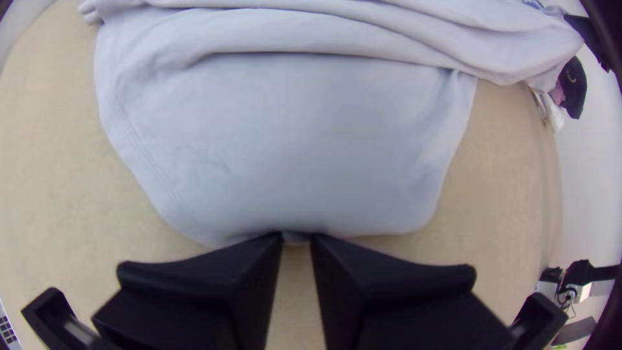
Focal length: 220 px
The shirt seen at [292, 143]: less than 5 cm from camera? No.
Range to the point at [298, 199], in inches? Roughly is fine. 5 in.
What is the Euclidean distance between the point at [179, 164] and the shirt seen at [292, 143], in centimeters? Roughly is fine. 7 cm.
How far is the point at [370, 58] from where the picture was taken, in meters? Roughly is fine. 0.14 m.
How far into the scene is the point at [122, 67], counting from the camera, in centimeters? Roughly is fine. 10 cm.
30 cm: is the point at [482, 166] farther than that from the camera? No.
